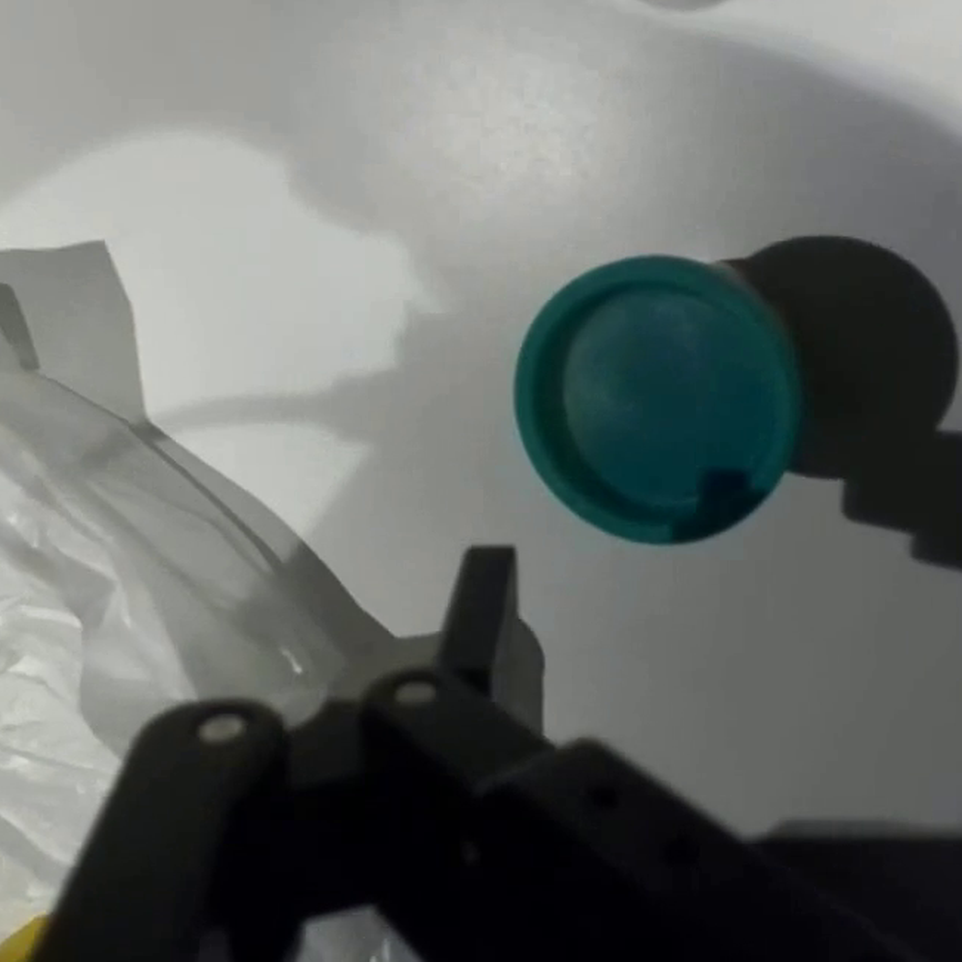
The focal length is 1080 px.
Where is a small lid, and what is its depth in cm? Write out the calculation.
Position in the image: (656, 368)
Opposite edges: (659, 257), (659, 543)
Span in the image = 543 - 257 = 286 px
True span ≈ 5.0 cm
Depth = focal length × true span / span in the image = 1080 × 5.0 / 286 = 18.9 cm
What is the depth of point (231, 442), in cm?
28.7
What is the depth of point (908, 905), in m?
0.087
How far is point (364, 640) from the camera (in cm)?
28.5
